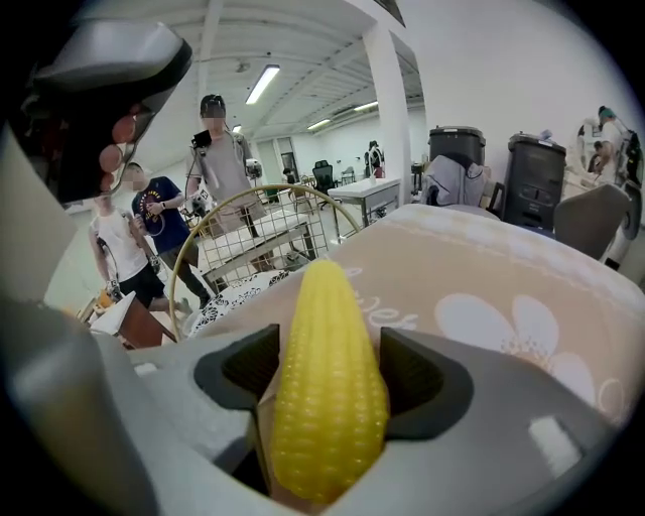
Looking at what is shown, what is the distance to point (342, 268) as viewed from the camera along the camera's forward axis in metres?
0.175

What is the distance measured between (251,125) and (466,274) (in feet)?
17.985

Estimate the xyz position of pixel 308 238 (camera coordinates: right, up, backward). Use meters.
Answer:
(-0.126, 0.105, -1.036)

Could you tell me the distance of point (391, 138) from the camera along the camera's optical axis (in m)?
1.300

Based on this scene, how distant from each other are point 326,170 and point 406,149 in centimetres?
241.1

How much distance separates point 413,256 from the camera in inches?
6.67

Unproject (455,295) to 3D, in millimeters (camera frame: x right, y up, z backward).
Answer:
(116, -38, -111)

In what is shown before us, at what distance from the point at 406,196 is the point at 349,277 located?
1841mm

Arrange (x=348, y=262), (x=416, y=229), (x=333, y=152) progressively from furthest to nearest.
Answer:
(x=333, y=152) → (x=416, y=229) → (x=348, y=262)

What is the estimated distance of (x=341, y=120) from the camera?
4.103m

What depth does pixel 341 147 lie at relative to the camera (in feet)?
15.862

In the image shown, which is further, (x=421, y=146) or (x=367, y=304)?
(x=421, y=146)

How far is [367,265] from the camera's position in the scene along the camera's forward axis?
172mm

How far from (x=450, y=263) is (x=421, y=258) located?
0.035 m

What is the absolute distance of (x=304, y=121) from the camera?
4231 millimetres

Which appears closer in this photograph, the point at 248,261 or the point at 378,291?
the point at 378,291

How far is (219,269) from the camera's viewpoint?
2.222 ft
